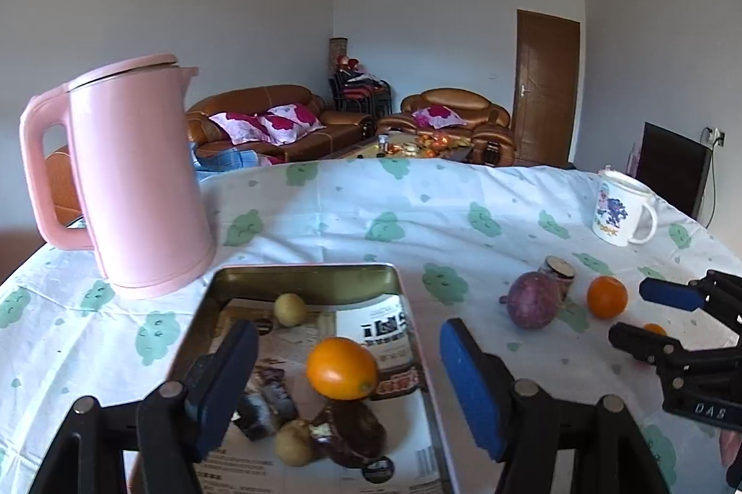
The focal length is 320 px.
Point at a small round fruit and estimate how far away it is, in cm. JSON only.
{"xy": [289, 309], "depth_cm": 24.4}
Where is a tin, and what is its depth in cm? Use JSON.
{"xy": [313, 282], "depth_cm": 26.3}
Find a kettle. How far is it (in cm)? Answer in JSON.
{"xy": [140, 174], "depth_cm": 24.4}
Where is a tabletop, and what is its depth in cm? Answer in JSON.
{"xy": [335, 217], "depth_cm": 40.5}
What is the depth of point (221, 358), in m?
0.08
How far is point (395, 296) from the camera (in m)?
0.26
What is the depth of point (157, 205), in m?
0.27
